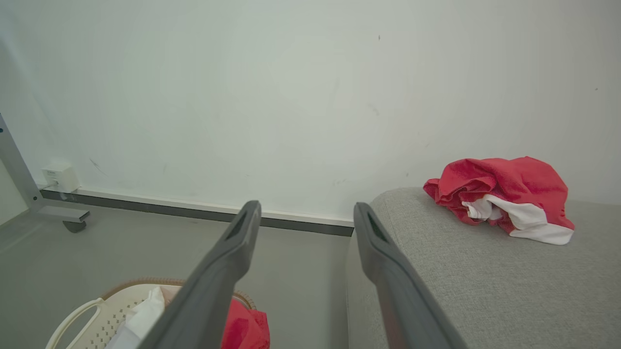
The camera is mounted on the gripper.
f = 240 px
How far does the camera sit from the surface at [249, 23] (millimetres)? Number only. 552
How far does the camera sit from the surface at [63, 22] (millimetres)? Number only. 579
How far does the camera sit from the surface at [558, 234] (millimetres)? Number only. 288
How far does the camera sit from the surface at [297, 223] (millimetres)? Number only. 829
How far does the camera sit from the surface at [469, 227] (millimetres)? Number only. 333
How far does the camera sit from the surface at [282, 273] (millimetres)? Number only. 687
